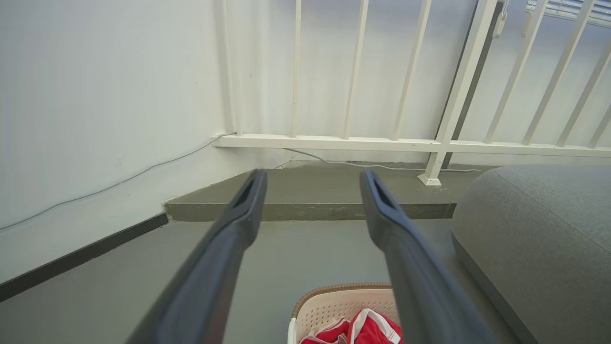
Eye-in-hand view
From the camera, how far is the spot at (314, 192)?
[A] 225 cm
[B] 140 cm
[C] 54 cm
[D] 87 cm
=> D
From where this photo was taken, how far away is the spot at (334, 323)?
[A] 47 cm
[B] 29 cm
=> A
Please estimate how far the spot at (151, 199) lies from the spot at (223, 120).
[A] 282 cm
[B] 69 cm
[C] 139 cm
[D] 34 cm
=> D
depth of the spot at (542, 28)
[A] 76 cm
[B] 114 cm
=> A
